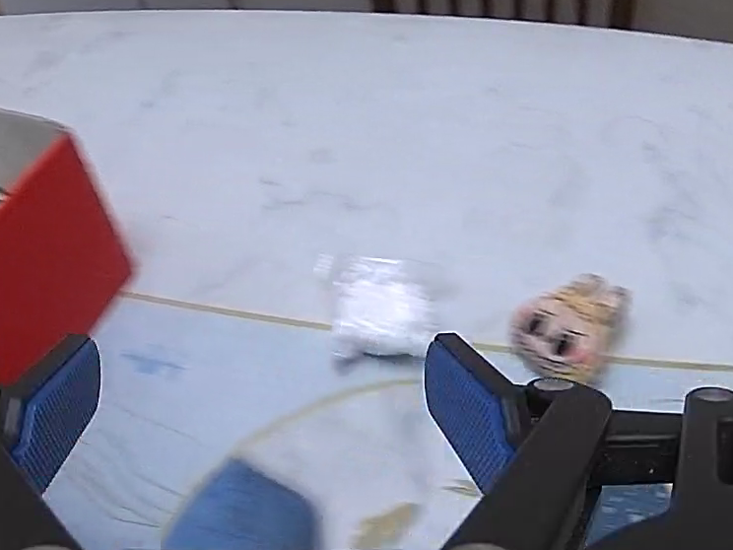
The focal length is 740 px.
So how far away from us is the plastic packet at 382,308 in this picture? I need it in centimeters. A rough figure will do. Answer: 35 centimeters
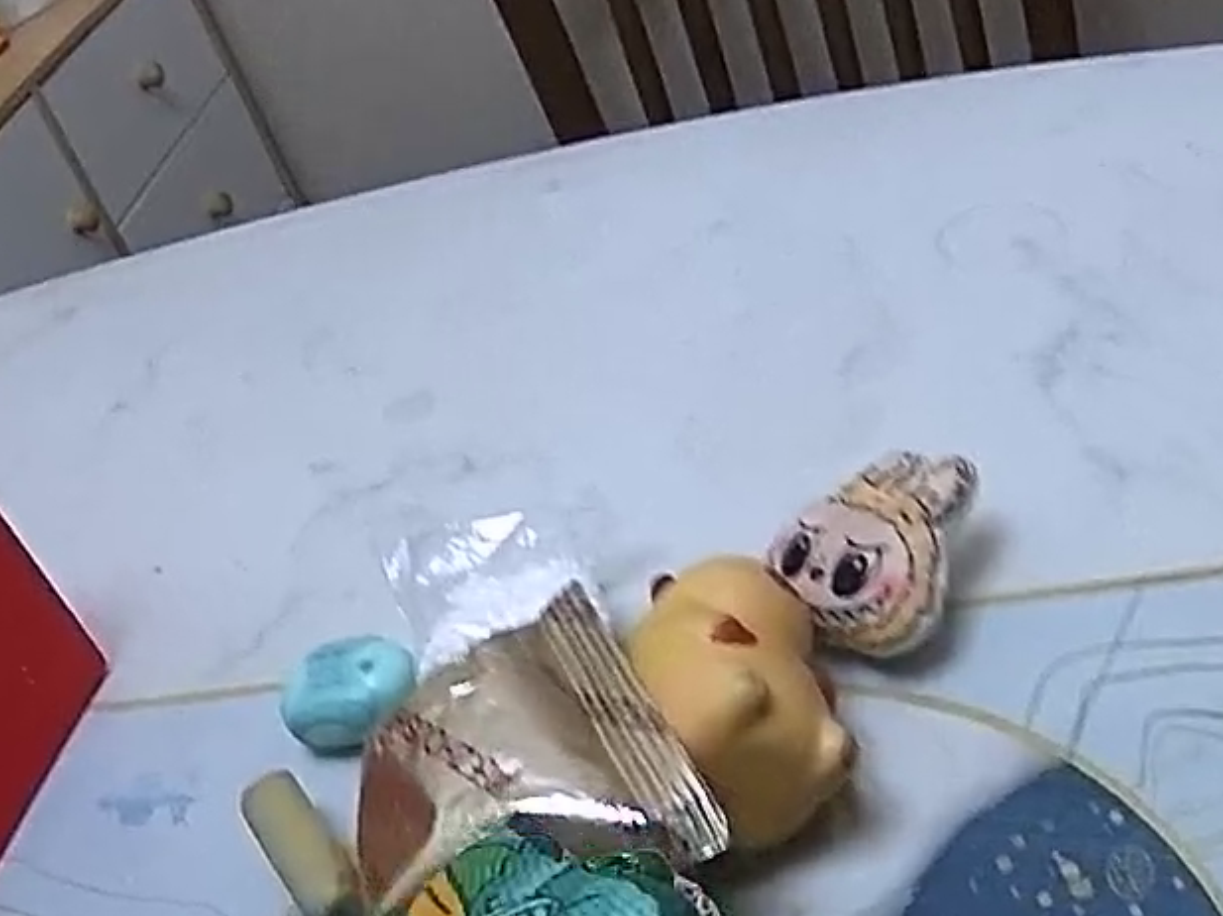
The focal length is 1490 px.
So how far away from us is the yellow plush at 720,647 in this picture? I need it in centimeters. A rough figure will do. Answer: 31 centimeters
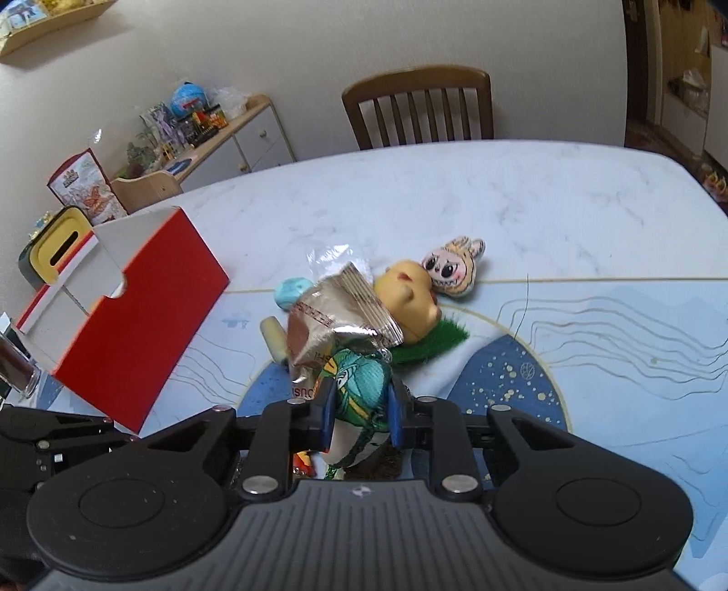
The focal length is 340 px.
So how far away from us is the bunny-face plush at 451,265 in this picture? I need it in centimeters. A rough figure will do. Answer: 26 centimeters
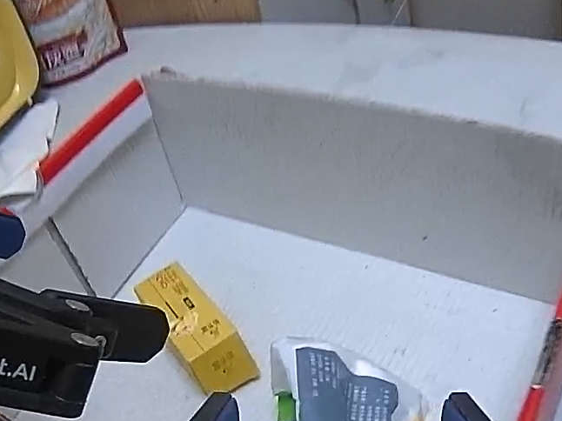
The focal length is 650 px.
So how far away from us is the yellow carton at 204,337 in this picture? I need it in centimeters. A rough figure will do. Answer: 32 centimeters
